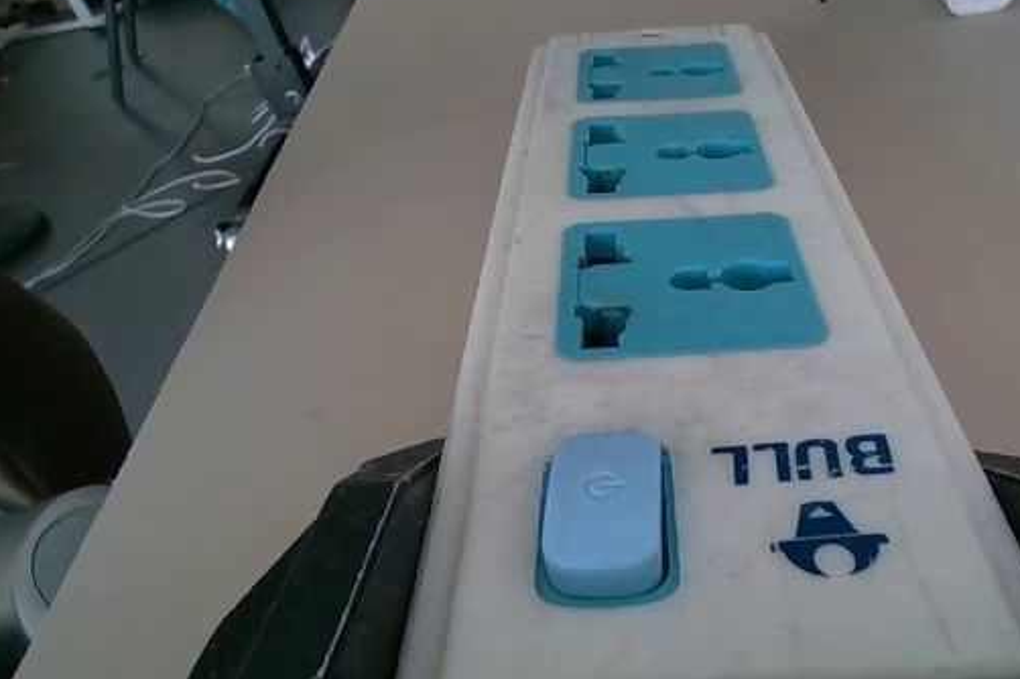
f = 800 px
(1) If you stood in front of the camera looking at it, would the power strip be on your left?
Solution: yes
(2) In a selfie-style mirrored version of this photo, is the power strip on the left side?
Solution: yes
